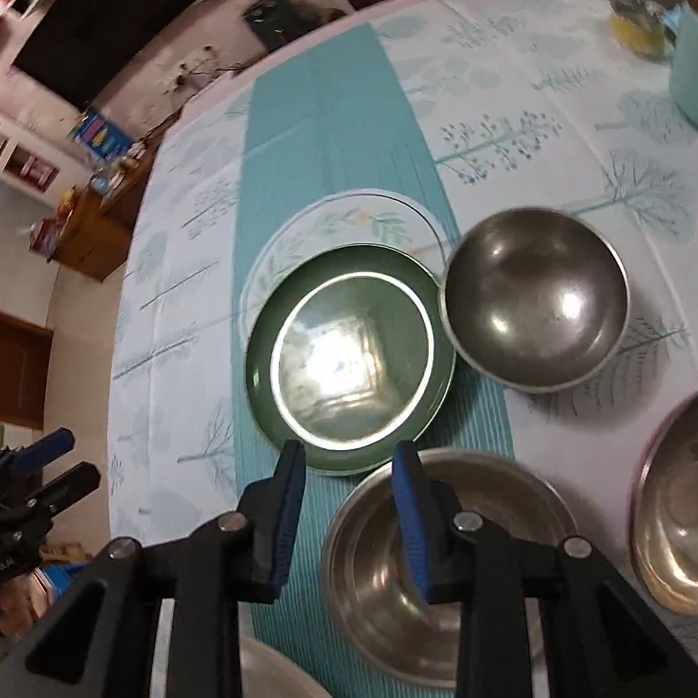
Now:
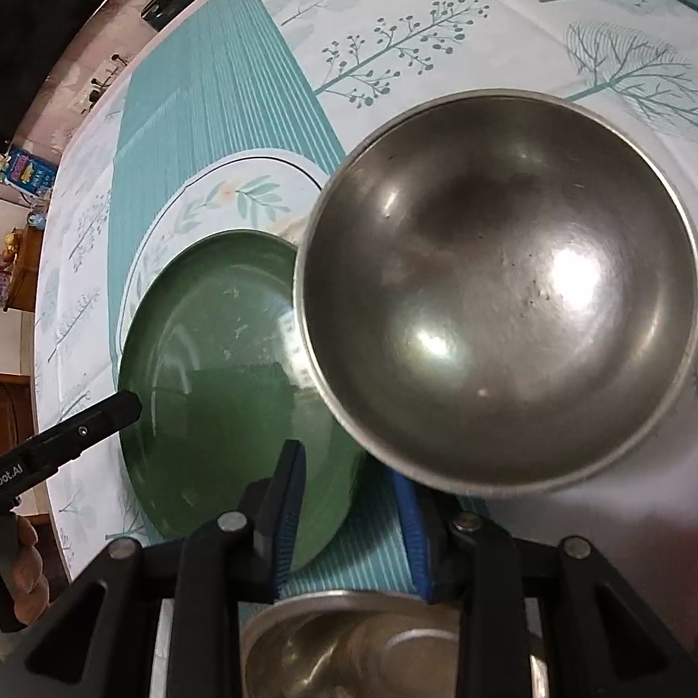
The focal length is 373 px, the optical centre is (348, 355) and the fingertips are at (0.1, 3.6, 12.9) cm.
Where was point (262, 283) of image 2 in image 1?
[397, 283]
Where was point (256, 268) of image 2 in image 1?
[393, 273]
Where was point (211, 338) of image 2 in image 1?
[345, 310]
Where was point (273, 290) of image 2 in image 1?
[405, 288]
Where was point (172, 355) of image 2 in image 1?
[307, 316]
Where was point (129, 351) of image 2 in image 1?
[267, 307]
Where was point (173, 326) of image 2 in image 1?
[311, 297]
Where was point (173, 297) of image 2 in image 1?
[318, 279]
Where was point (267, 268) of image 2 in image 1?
[402, 275]
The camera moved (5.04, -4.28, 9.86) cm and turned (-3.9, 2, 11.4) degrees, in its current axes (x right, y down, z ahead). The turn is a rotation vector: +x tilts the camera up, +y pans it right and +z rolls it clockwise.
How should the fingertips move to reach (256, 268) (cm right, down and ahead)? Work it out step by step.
In image 1: (393, 273)
Lens distortion: small
Without the rotation = (393, 273) rotated by (3.9, -2, -11.4) degrees = (361, 240)
Disparity in x = 361 - 256 = 105 px
Pixels from centre = 361 - 348 = 13 px
Depth = (focal length * move right - pixels from centre * move ahead) / disparity = (373 * 5.04 - 13 * 9.86) / 105 = (1879.92 - 128.18) / 105 = 1751.74 / 105 = 16.7 cm
Right of the camera ≈ -4.3 cm
Down from the camera ≈ -4.0 cm
From the fingertips = (right, down, depth) - fingertips = (-4.3, -4.0, 16.7) - (0.1, 3.6, 12.9) = (-4.4, -7.6, 3.8) cm
If I closed now, would that point be between the fingertips? no
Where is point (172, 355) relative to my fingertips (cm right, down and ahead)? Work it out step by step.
In image 1: (307, 316)
Lens distortion: too large to triangulate
Depth by eye ≈ 19.8 cm
Right of the camera ≈ -10.1 cm
Down from the camera ≈ 0.0 cm
From the fingertips = (right, down, depth) - fingertips = (-10.1, 0.0, 19.8) - (0.1, 3.6, 12.9) = (-10.2, -3.6, 6.9) cm
If I closed now, would that point be between the fingertips? no
